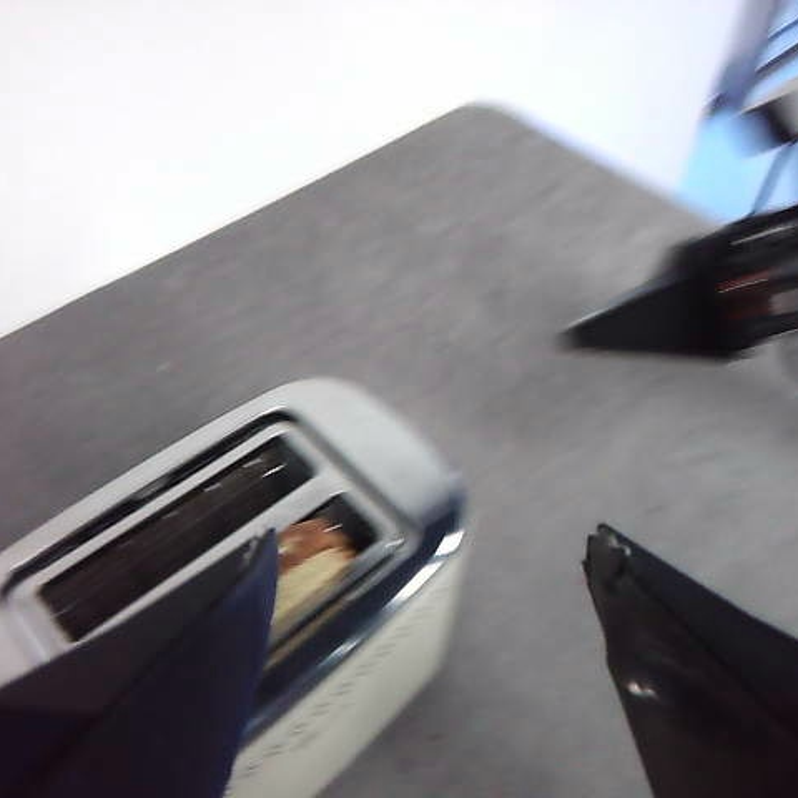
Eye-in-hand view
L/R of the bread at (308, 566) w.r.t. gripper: left
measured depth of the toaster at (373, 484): 16.0 inches
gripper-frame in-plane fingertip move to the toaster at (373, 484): 1.3 inches left; 4.4 inches down
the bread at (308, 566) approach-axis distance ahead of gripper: 8.0 inches
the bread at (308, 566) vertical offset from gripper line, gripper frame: 5.3 inches down
